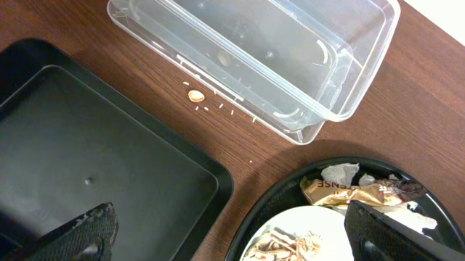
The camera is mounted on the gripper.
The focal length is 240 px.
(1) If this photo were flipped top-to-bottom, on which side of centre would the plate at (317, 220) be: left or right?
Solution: right
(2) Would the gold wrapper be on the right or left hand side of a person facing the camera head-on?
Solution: left
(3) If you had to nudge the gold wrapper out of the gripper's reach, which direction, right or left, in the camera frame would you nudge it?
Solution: right
